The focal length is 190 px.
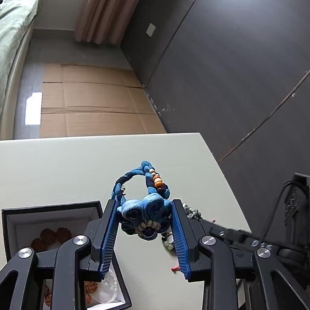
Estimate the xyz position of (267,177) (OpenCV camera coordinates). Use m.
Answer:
(0.422, 0.083, 0.611)

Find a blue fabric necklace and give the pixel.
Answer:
[144,212]

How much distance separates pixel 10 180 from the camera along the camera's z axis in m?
0.192

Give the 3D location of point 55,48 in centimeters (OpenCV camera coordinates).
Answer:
(-76.0, -83.7, 114.4)

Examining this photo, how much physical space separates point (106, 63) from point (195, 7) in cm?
79.5

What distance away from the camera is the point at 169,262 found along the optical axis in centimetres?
23.2

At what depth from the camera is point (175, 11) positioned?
2.985 ft

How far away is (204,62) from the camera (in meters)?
0.813

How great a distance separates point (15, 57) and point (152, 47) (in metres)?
0.886

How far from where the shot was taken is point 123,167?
29.0cm

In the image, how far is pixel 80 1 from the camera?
3.398ft

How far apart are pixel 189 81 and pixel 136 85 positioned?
48.2 cm

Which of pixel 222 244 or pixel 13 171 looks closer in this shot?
pixel 222 244

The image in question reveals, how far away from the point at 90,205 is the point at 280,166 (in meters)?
0.644

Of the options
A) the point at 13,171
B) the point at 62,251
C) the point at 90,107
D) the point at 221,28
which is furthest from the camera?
the point at 90,107

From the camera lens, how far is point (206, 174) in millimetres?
361

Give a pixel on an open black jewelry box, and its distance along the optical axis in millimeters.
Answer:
(19, 218), 147 millimeters

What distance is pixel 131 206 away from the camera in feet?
0.336

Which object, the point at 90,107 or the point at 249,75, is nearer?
the point at 249,75
